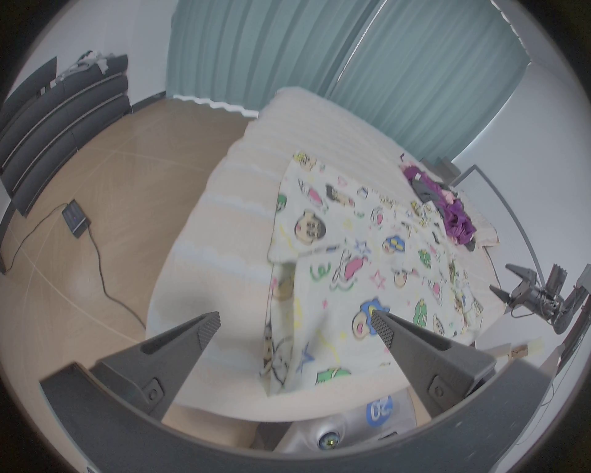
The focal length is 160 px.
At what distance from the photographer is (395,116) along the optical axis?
114.9 cm

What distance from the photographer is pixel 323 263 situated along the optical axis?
6.46 inches

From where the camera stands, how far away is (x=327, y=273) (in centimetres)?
15.7

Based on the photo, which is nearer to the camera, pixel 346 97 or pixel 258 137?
pixel 258 137

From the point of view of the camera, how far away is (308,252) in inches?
6.81

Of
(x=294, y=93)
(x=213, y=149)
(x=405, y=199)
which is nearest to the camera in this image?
(x=405, y=199)

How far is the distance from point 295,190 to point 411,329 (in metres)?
0.213

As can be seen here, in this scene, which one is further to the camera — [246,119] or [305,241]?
[246,119]

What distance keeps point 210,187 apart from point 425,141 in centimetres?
215.2

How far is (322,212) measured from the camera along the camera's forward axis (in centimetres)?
22.7

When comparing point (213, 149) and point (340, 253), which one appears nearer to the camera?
point (340, 253)

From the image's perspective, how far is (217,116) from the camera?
1.113m

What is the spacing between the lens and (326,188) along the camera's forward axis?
0.890 feet

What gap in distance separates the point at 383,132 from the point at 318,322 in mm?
1867

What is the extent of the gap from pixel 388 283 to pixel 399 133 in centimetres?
184.8

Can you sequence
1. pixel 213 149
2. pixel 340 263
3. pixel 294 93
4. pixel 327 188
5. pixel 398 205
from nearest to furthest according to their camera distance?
1. pixel 340 263
2. pixel 327 188
3. pixel 398 205
4. pixel 294 93
5. pixel 213 149

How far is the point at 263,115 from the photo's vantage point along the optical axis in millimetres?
399

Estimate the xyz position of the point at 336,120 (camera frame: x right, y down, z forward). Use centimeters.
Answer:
(19.4, -52.6, 61.5)

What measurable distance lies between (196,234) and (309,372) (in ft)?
0.567

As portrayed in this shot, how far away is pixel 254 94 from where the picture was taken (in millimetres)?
1159

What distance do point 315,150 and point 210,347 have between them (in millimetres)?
400

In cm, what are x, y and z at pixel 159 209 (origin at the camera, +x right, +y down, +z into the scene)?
(-56.9, -11.2, 54.5)

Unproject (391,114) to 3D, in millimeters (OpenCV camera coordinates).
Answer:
(935, -1165, 1145)
